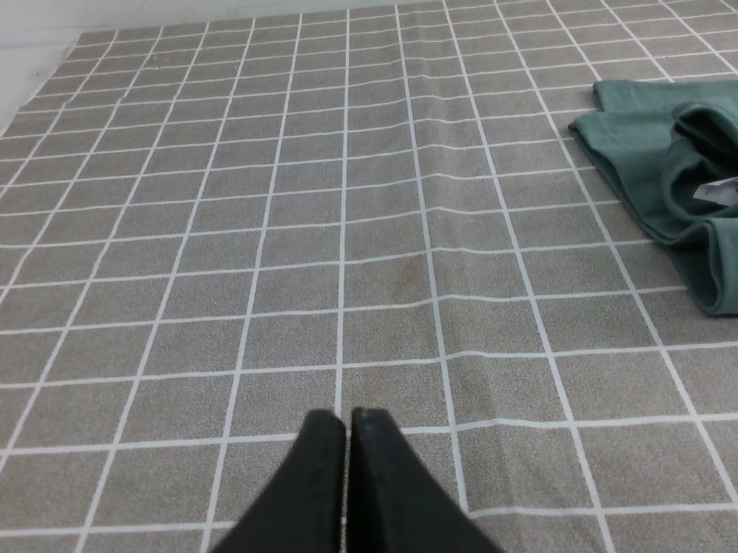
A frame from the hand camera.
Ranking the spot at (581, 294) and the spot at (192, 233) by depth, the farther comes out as the spot at (192, 233).
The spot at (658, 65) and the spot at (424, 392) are 37.8 centimeters apart.
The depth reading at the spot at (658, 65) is 54.5 centimeters.
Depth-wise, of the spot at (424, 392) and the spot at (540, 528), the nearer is the spot at (540, 528).
